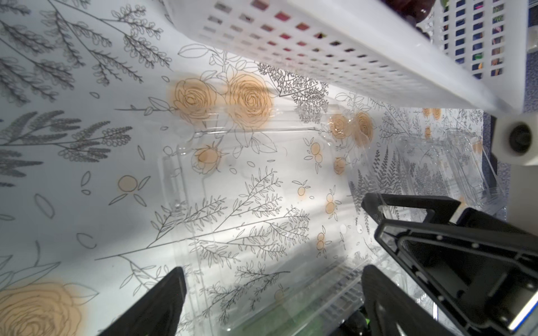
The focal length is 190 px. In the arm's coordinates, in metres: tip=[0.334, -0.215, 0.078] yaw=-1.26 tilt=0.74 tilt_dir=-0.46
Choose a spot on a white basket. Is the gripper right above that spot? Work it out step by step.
White basket: at (288, 41)
Spot straight below the gripper: (230, 239)
Gap right in the image ≈ 0.008 m
Gap up in the image ≈ 0.112 m
Image right, in the arm's axes = (cos(yaw), sin(yaw)) = (cos(-1.26), sin(-1.26)) = (0.306, -0.952)
Image up, in the arm's axes = (-sin(yaw), cos(yaw)) = (0.952, 0.306)
Move = gap right × image right + gap up × image up = 0.008 × (0.306, -0.952) + 0.112 × (0.952, 0.306) = (0.109, 0.027) m
New position = tip + move = (0.334, -0.215) + (0.109, 0.027) = (0.443, -0.188) m
Length of the move = √(0.109² + 0.027²) = 0.112 m
Lined up (within 0.02 m)? 0.112 ≥ 0.02, so no
